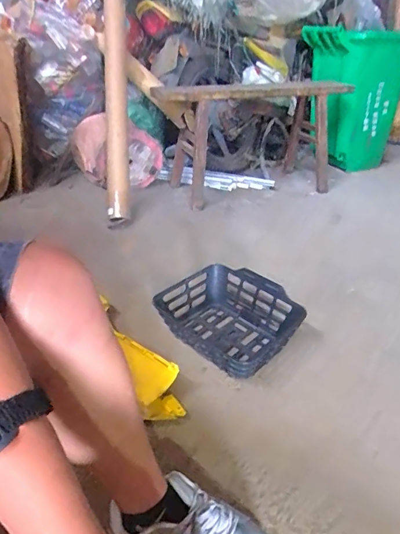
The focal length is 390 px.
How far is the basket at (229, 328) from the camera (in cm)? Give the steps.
Edge pixels: (183, 278), (280, 351)
Actual size ≈ 32.1 cm
Size in the image = √((280 − 183)² + (351 − 278)²) = 121 px
Depth = focal length × actual size ÷ size in the image = 390 × 32.1 ÷ 121 = 103.5 cm
